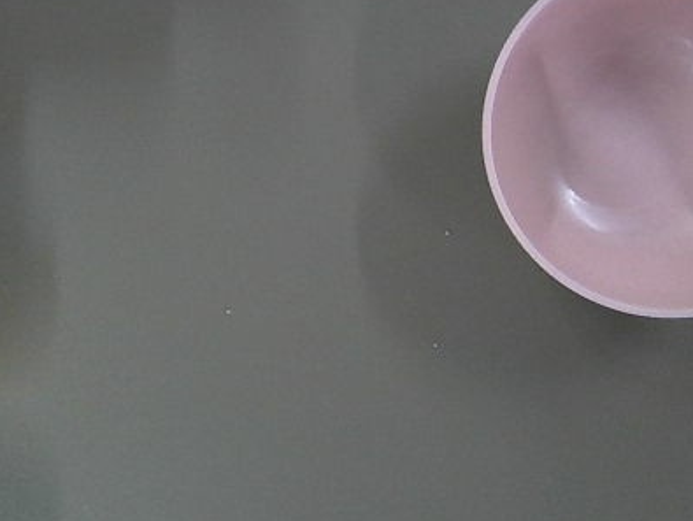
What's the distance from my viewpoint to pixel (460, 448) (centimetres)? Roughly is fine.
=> 36 centimetres.
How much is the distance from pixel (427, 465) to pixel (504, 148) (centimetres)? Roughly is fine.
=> 14 centimetres.
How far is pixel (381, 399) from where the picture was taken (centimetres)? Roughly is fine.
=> 36 centimetres.
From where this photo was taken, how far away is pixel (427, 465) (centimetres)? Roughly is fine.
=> 36 centimetres.
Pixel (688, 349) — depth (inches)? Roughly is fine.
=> 14 inches.
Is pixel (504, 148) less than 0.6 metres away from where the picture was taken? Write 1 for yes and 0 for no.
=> 1
